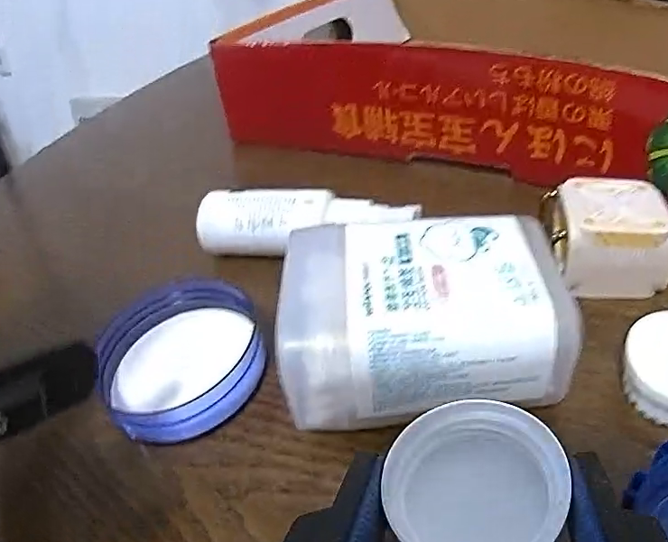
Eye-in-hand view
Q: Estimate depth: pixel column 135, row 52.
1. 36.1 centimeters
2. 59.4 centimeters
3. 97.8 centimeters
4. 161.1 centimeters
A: 3
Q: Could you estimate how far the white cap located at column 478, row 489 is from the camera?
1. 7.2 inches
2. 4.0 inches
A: 2
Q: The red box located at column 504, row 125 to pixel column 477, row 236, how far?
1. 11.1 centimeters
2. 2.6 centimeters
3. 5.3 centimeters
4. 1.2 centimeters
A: 1
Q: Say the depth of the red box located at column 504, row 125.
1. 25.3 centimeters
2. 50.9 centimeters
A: 1
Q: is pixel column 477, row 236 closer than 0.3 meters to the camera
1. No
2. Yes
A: 2
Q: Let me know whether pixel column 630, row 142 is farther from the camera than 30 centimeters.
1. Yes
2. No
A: 2
